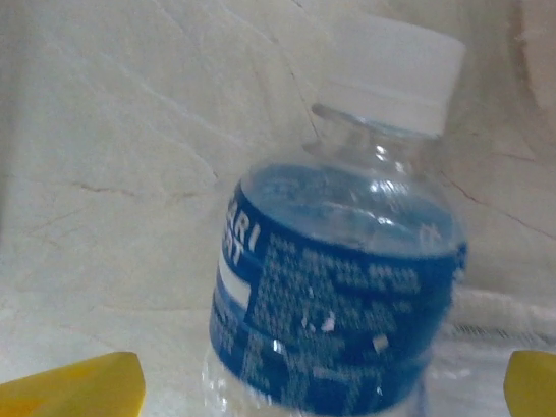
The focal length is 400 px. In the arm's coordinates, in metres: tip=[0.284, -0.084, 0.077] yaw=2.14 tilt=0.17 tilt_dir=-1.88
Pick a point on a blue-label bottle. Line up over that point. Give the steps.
Blue-label bottle: pixel (337, 313)
Going straight down, the gripper lands at: (323, 373)
Gap right in the picture ≈ 0.003 m
Gap up in the picture ≈ 0.018 m
Picture right, in the arm's axes = (cos(yaw), sin(yaw)) = (cos(2.14), sin(2.14)) = (-0.539, 0.842)
Picture up, in the arm's axes = (-sin(yaw), cos(yaw)) = (-0.842, -0.539)
Move = gap right × picture right + gap up × picture up = 0.003 × (-0.539, 0.842) + 0.018 × (-0.842, -0.539) = (-0.017, -0.007) m
Target = tip + move = (0.284, -0.084) + (-0.017, -0.007) = (0.267, -0.091) m
Length of the move = √((-0.017)² + (-0.007)²) = 0.018 m
Lined up already (within 0.02 m)? 0.018 < 0.02, so yes
